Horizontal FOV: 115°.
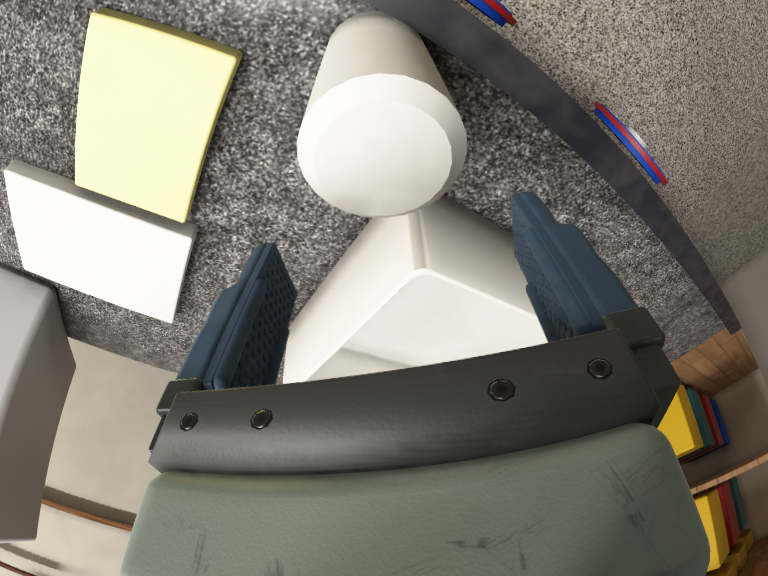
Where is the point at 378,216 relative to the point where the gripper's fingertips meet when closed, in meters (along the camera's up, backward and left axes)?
(0.025, -0.066, 0.008)

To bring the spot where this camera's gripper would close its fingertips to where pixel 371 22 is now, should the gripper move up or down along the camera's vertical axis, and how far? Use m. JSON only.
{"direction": "up", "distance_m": 0.180}

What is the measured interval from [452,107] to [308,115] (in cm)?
7.0

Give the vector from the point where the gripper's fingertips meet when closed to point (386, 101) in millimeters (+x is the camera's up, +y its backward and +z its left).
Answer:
(67, -6, 4)

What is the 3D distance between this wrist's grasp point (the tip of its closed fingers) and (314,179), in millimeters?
71

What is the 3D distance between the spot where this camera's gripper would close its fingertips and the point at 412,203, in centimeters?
6.2

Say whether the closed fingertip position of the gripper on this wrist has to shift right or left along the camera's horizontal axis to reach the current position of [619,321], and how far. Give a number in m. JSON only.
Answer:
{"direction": "right", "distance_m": 0.047}

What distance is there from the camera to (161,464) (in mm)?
60

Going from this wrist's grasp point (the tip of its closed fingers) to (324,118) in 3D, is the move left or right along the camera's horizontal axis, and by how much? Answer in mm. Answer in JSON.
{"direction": "left", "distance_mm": 33}

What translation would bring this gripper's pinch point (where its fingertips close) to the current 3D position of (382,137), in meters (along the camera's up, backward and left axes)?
(0.055, -0.021, 0.006)

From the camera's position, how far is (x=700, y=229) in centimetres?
189.5

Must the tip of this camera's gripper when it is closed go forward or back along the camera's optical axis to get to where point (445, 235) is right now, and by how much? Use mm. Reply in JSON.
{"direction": "forward", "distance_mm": 223}

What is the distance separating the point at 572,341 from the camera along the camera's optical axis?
0.208 ft

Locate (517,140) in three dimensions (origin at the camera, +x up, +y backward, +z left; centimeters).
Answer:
(16.0, -37.7, -14.5)

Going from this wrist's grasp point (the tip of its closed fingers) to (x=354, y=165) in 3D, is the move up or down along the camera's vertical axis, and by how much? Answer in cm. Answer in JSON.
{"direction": "up", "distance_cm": 4.5}

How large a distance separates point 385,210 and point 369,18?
0.173 meters

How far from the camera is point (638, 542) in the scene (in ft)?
0.108

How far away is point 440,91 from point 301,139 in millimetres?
73

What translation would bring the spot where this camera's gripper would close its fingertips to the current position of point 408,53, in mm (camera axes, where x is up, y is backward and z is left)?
(117, -37, -9)

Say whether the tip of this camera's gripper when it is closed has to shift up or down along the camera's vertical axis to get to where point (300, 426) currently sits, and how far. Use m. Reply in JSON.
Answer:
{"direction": "down", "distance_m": 0.041}
